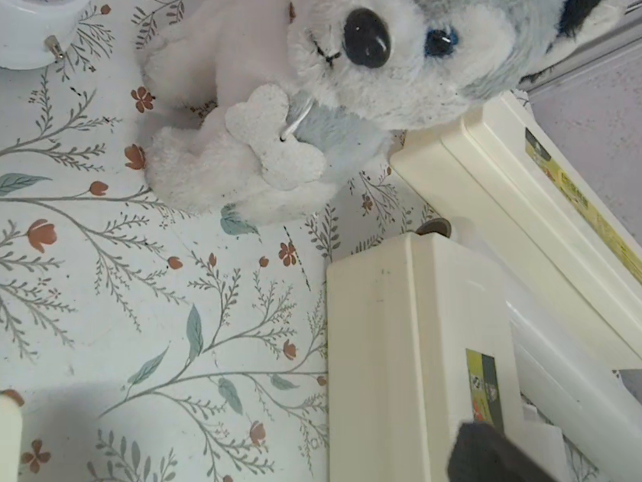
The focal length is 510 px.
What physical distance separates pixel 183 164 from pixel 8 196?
93 millimetres

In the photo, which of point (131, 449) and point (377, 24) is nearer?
point (377, 24)

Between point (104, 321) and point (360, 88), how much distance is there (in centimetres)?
16.8

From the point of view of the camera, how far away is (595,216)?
55.0 cm

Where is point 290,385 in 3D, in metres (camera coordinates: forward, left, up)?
(0.335, 0.022, -0.082)

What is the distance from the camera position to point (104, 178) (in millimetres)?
279

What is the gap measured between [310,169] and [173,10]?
19.0cm

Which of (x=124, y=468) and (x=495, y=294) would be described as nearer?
(x=124, y=468)

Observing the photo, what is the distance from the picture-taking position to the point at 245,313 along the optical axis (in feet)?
1.063

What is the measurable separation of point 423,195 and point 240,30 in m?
0.270

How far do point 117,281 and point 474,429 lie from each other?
21.7 cm

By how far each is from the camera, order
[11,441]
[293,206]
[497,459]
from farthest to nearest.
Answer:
[293,206] > [11,441] > [497,459]

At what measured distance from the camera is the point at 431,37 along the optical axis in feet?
0.701

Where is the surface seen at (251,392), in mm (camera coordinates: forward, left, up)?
(314, 44, -81)

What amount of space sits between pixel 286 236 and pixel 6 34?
0.215m

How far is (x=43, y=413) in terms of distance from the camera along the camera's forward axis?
0.230 m

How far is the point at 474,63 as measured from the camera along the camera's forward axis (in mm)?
220

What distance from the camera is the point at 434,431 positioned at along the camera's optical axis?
30.5cm

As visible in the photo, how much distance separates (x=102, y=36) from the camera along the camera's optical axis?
0.309 meters

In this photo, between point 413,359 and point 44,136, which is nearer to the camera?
point 44,136

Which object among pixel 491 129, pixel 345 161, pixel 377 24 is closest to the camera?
pixel 377 24

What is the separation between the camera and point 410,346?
32.0cm

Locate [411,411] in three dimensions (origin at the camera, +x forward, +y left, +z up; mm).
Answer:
(311, -46, -85)
